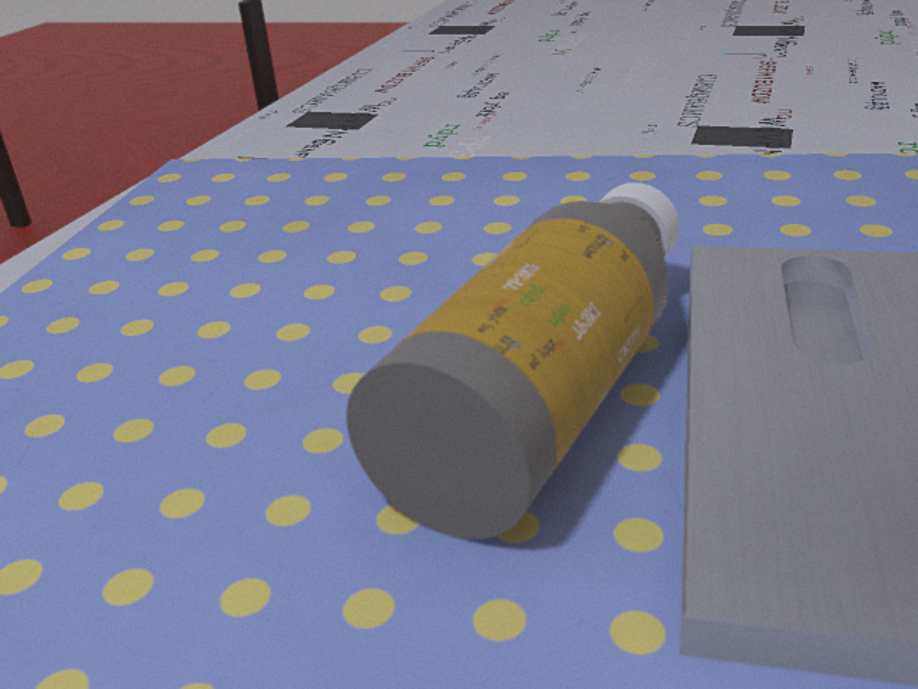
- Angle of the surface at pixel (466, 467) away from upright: 0 degrees
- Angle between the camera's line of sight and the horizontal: 31 degrees
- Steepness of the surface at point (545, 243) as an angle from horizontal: 3 degrees
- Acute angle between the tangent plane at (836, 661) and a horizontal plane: 90 degrees
